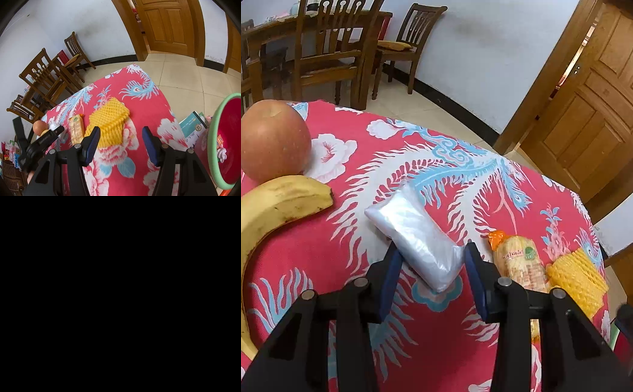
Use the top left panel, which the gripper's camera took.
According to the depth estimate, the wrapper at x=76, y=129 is 201 millimeters from the camera.
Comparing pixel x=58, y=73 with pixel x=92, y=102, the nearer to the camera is pixel x=92, y=102.
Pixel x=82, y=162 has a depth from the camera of 64 millimeters.
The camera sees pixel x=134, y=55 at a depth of 1244 millimeters.
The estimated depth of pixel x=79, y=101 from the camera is 298 millimeters.
